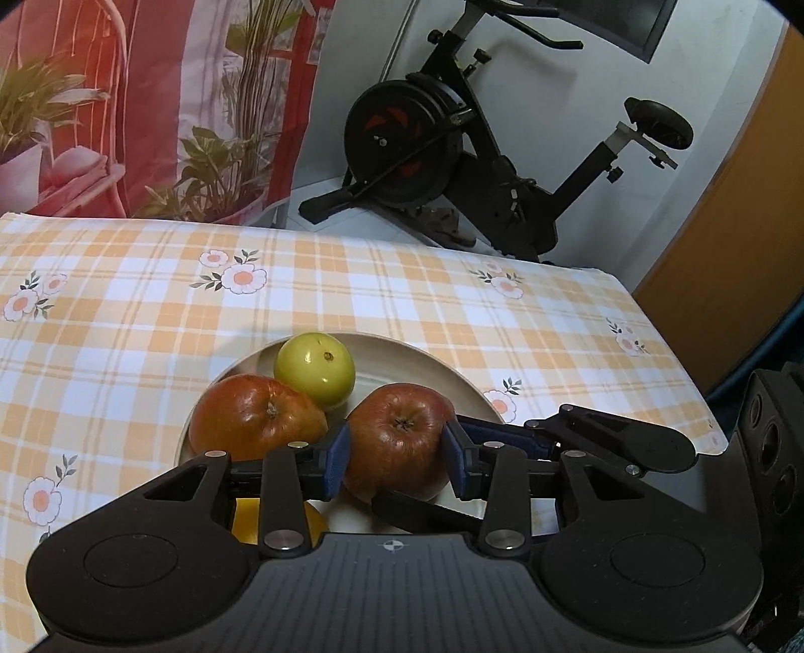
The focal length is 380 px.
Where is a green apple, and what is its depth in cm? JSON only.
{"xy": [314, 363], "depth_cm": 19.9}
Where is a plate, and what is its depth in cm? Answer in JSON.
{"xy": [383, 361], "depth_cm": 25.0}
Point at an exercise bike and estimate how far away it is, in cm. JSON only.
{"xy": [406, 128], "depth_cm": 110.2}
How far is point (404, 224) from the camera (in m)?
1.38
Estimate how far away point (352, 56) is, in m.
1.07
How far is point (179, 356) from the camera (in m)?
0.22
